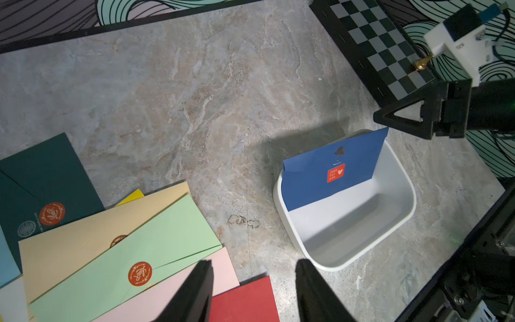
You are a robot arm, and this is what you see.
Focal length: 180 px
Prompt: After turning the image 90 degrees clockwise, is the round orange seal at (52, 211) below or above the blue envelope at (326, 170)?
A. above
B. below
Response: A.

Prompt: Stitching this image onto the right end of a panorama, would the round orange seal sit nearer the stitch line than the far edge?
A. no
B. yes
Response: B.

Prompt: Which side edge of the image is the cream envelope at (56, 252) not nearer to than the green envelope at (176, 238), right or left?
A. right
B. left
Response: A.

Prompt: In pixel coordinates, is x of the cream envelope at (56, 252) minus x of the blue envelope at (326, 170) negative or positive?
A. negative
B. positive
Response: A.

